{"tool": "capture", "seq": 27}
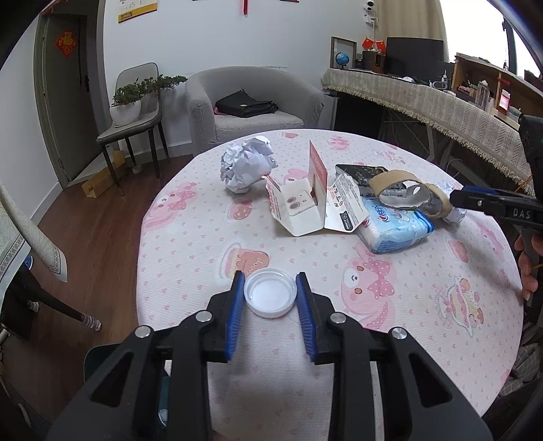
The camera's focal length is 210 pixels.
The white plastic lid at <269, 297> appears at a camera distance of 0.122 m.
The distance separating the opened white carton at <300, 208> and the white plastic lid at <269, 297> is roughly 0.094 m.
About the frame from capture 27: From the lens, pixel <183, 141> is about 1.473 m away.
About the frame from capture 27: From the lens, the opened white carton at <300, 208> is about 0.189 m away.
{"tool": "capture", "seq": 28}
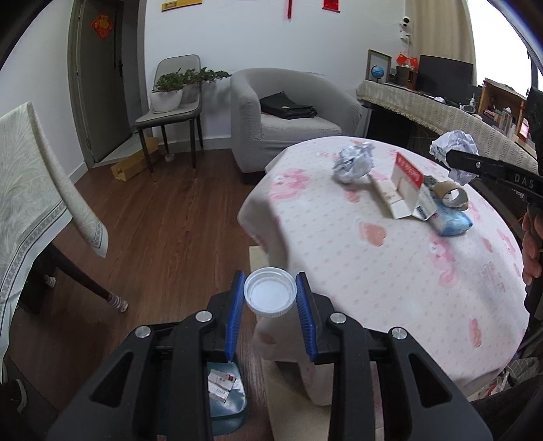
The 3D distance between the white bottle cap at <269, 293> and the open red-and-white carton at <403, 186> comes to 0.208 m.
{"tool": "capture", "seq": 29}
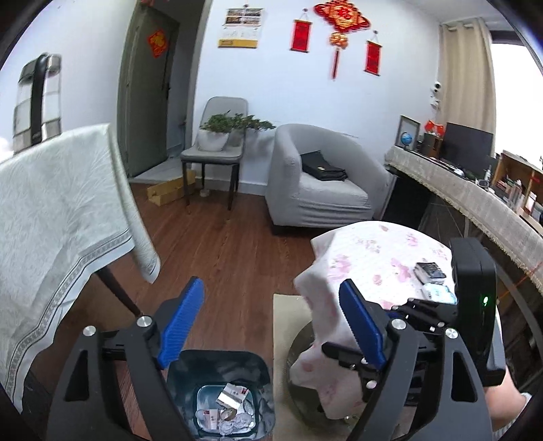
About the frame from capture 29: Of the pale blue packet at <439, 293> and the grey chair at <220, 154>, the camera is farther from the grey chair.
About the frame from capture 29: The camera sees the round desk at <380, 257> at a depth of 0.380 m.
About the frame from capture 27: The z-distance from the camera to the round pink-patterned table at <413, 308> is 0.113 m.
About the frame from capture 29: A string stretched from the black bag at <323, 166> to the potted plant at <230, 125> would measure 0.673 m.
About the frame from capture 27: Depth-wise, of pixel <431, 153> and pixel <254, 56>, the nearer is pixel <431, 153>.
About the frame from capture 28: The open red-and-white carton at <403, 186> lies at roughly 0.215 m from the camera.
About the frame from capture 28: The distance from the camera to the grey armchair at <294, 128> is 0.991 m.
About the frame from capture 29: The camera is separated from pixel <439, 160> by 1.376 m.
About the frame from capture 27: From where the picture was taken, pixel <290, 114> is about 1.113 m away.
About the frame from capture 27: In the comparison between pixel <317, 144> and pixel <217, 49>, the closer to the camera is pixel <317, 144>.
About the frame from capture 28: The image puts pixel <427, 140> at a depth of 1.217 m.
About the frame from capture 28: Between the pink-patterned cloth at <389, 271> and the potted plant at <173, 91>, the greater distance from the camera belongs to the potted plant.
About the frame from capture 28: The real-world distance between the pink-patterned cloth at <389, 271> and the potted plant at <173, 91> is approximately 1.362 m.
